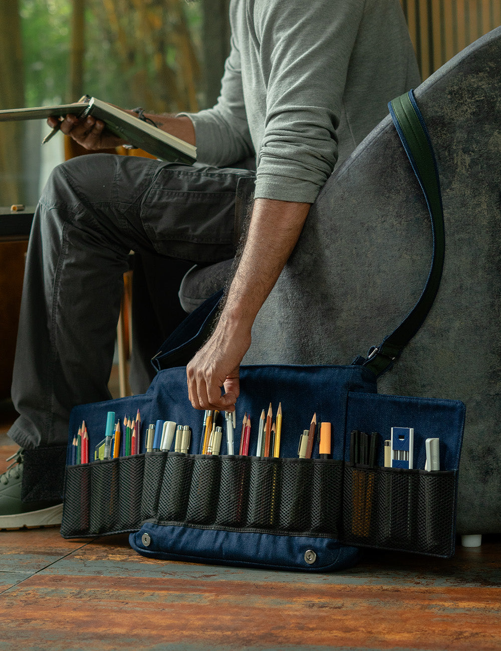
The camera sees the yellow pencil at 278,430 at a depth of 1.52 m.
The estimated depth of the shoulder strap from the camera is 1.46 m.
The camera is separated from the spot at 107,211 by 1.75 m.
